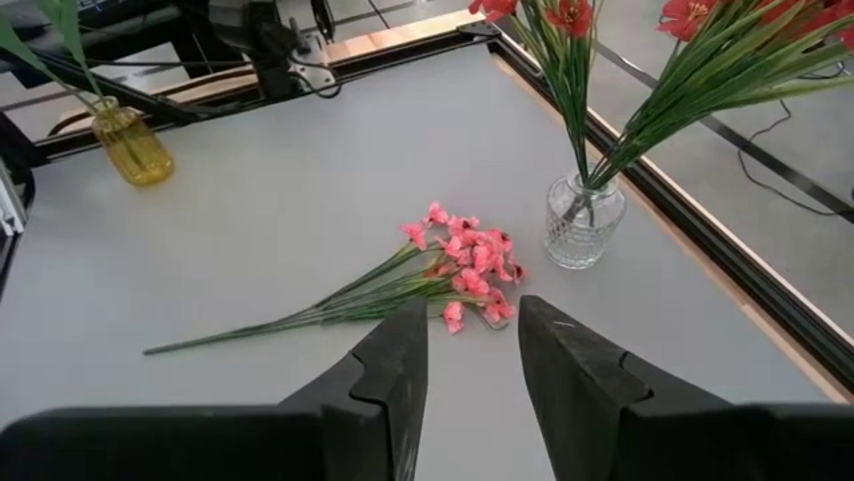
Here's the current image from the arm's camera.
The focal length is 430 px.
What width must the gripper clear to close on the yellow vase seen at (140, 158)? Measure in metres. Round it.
0.06m, roughly.
